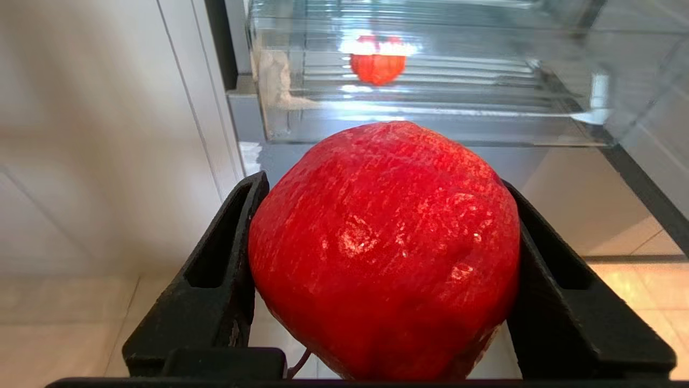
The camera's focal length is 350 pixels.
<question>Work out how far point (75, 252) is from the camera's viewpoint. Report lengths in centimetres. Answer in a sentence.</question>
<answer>Looking through the camera, point (75, 252) is about 102.8 centimetres away.</answer>
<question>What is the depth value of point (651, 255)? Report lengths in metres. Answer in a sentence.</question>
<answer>The estimated depth of point (651, 255) from the camera is 1.283 metres.</answer>
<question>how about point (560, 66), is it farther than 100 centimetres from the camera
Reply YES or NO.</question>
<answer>NO</answer>
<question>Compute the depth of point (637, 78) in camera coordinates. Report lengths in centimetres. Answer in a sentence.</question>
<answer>Point (637, 78) has a depth from the camera of 43.0 centimetres.</answer>
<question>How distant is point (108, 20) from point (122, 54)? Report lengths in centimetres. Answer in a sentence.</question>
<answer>A string stretched from point (122, 54) to point (108, 20) would measure 5.6 centimetres.</answer>
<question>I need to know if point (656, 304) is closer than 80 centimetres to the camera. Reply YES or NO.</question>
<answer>NO</answer>
